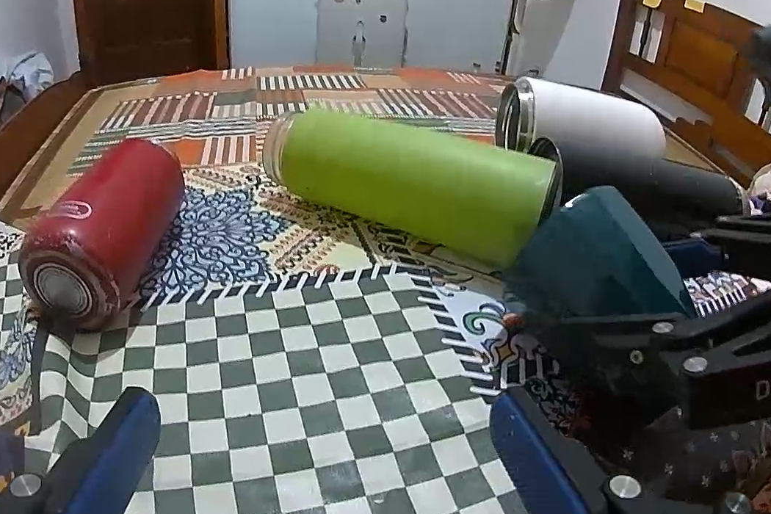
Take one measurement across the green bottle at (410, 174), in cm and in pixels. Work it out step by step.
Physical size ≈ 6.0 cm
Endpoints: (396, 228), (423, 128)
Apparent size = √((423 − 396)² + (228 − 128)²) = 104 px
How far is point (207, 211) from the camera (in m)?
0.294
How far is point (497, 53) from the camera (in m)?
2.112
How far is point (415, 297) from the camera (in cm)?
22.7
